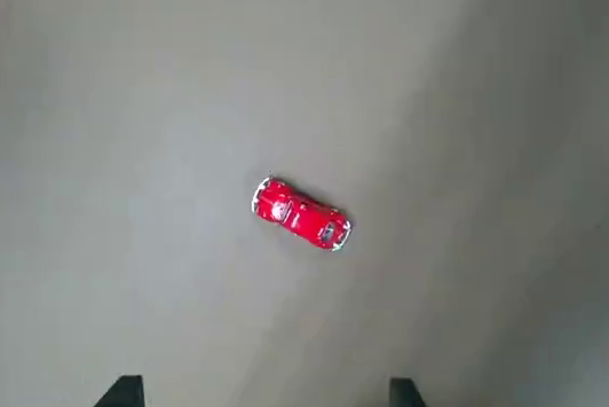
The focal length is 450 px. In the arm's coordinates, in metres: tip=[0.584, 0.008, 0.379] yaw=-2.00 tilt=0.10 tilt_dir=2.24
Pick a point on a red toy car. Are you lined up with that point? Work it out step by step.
Red toy car: pixel (319, 224)
Spot straight below the gripper: (304, 221)
Error right in the image ≈ 0.018 m
Error up in the image ≈ -0.003 m
Image right, in the arm's axes = (cos(yaw), sin(yaw)) = (cos(-2.00), sin(-2.00)) = (-0.416, -0.909)
Image up, in the arm's axes = (-sin(yaw), cos(yaw)) = (0.909, -0.416)
Move = error right × image right + error up × image up = 0.018 × (-0.416, -0.909) + (-0.003) × (0.909, -0.416) = (-0.010, -0.015) m
Target = tip + move = (0.584, 0.008) + (-0.010, -0.015) = (0.574, -0.007) m
Length of the move = √((-0.010)² + (-0.015)²) = 0.018 m
Lined up (within 0.02 m)? 0.018 < 0.02, so yes
